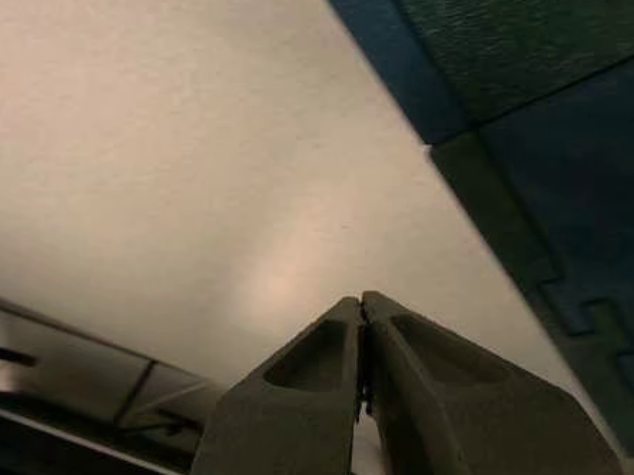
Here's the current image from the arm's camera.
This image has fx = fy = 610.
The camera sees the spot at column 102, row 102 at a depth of 244 millimeters.
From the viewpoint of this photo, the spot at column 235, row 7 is 201 millimeters away.
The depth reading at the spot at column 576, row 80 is 98 millimeters.
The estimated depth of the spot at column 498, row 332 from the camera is 265 millimeters.
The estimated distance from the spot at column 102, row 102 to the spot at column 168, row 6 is 57 millimeters.
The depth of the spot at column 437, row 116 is 109 millimeters.
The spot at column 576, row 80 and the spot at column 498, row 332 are 184 millimeters apart.
